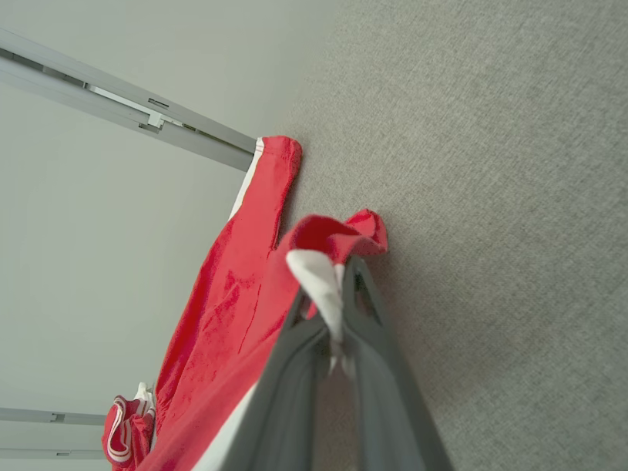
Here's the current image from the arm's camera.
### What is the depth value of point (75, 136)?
704 mm

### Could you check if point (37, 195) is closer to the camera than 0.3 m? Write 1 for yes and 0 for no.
0

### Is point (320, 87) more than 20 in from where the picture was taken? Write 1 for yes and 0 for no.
0

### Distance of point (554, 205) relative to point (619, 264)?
32 mm

